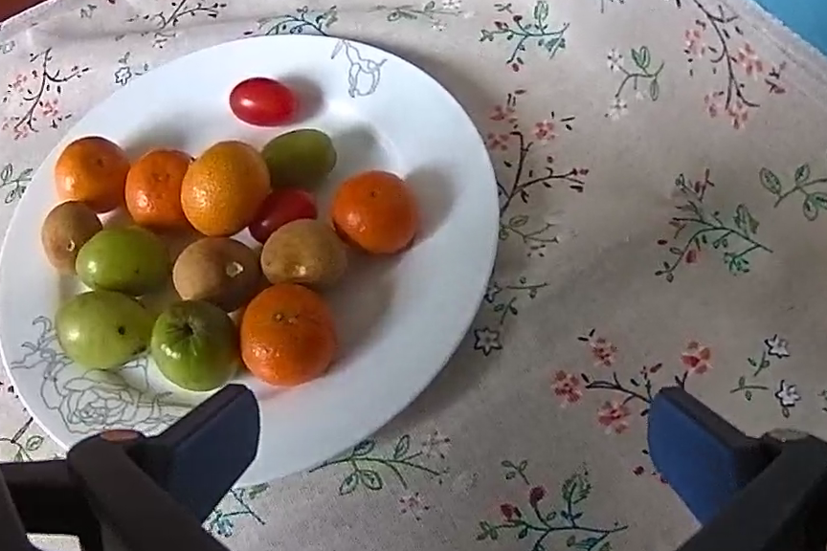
Compared with the red tomato at pixel (262, 101), the white plate at pixel (406, 309) sits to the right in the photo.
For the orange at pixel (283, 326) to be centred across the width of the image, it must move to the right.
In this shot, the vertical image direction of the orange at pixel (283, 326) with respect to the red tomato at pixel (262, 101) is down.
